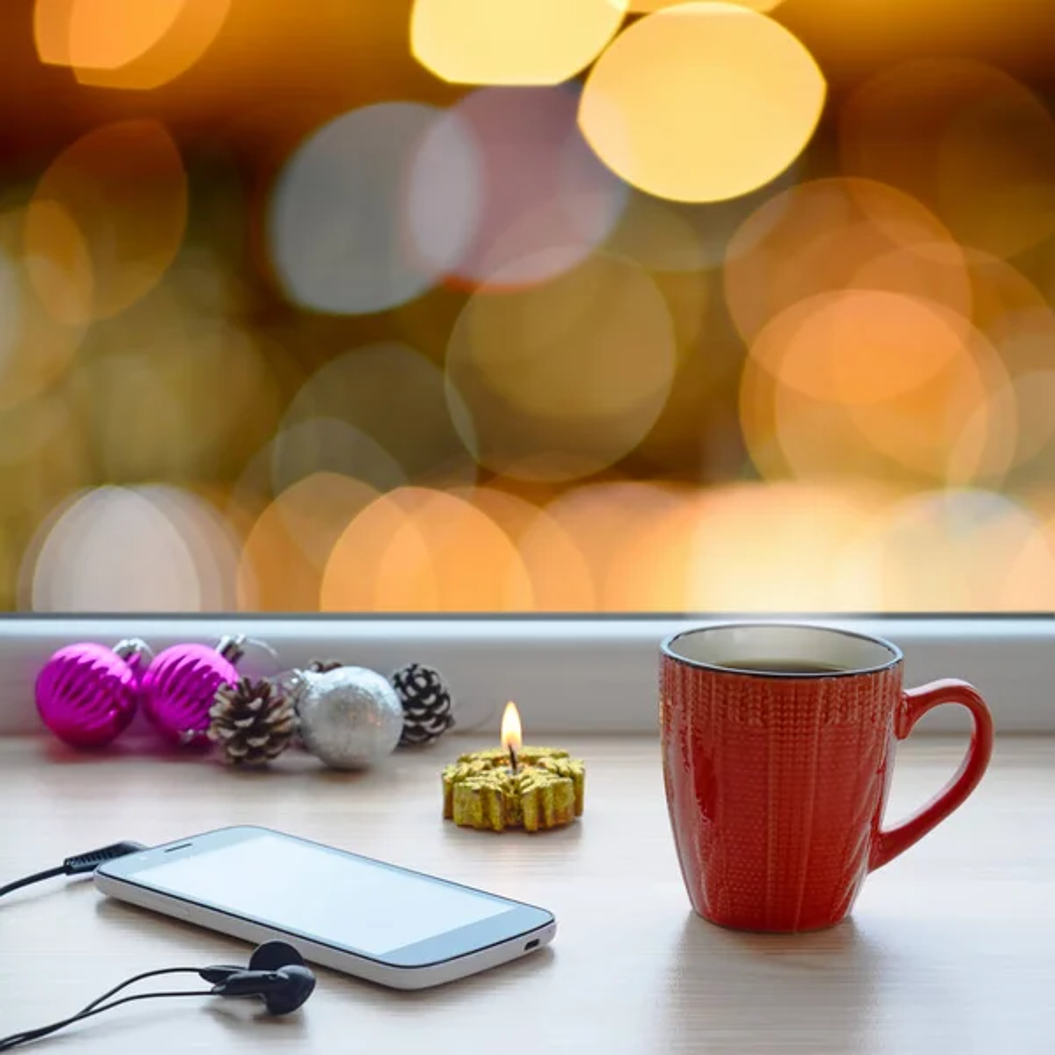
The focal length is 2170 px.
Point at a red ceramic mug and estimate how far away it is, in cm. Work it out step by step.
Pixel: (793, 767)
Opposite edges: (737, 925), (839, 630)
Apparent span = √((839 − 737)² + (925 − 630)²) = 312 px
True span ≈ 9.8 cm
Distance = focal length × true span / apparent span = 2170 × 9.8 / 312 = 68.2 cm
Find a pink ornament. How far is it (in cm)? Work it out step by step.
Pixel: (90, 691)
Opposite edges: (50, 728), (141, 642)
Apparent span = √((141 − 50)² + (728 − 642)²) = 125 px
True span ≈ 5.3 cm
Distance = focal length × true span / apparent span = 2170 × 5.3 / 125 = 92.0 cm
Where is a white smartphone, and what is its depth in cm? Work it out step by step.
Pixel: (331, 904)
Opposite edges: (102, 865), (545, 943)
Apparent span = √((545 − 102)² + (943 − 865)²) = 450 px
True span ≈ 14.3 cm
Distance = focal length × true span / apparent span = 2170 × 14.3 / 450 = 69.0 cm
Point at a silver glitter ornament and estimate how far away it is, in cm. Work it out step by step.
Pixel: (349, 716)
Opposite edges: (296, 677), (394, 748)
Apparent span = √((394 − 296)² + (748 − 677)²) = 121 px
True span ≈ 4.9 cm
Distance = focal length × true span / apparent span = 2170 × 4.9 / 121 = 87.9 cm
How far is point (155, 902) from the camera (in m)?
0.70
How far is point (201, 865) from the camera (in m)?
0.72
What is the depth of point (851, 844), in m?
0.68
